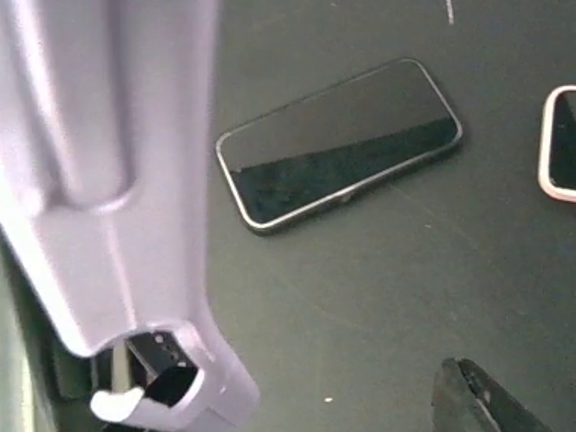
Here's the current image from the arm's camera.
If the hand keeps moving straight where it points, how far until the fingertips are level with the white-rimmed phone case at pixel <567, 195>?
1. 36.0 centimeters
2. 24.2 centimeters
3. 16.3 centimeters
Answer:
2
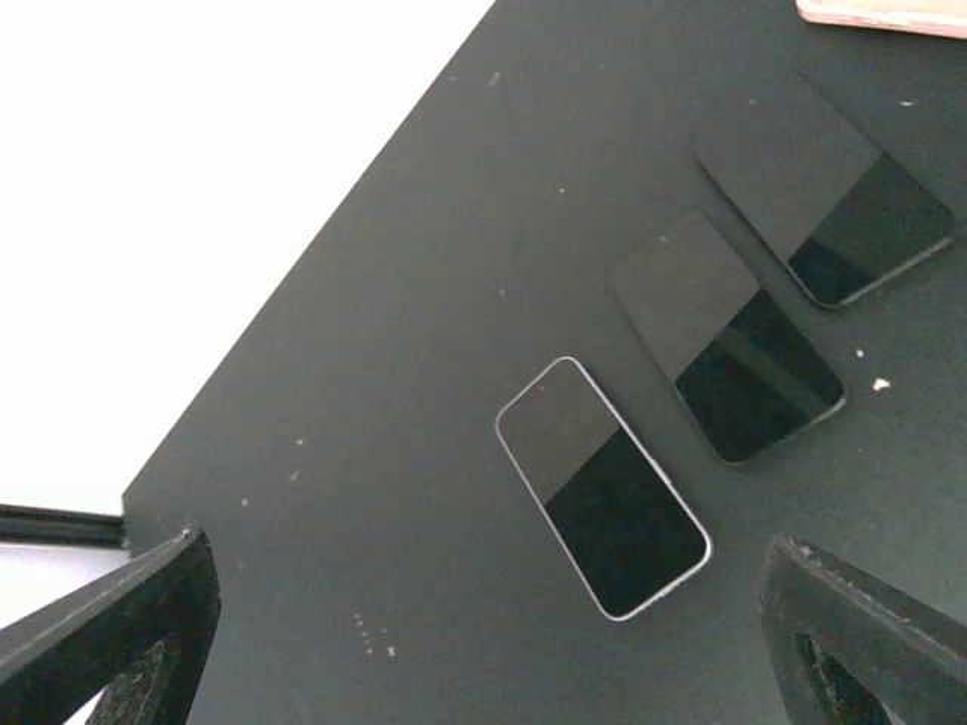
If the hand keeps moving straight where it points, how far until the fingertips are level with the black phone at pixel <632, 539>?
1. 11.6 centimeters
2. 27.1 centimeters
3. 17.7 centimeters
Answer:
3
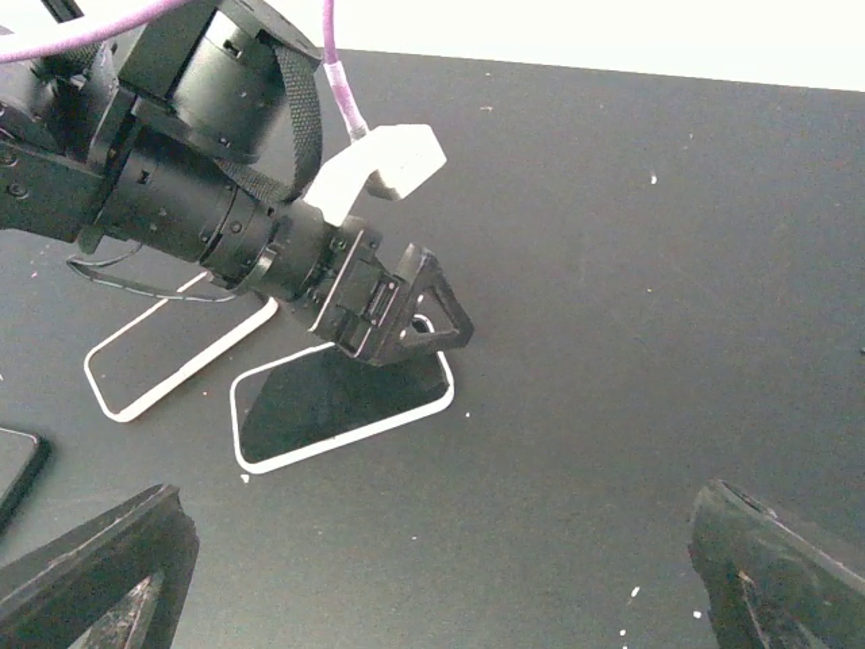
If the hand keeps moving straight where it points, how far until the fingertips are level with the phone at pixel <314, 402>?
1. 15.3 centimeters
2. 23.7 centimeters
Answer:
2
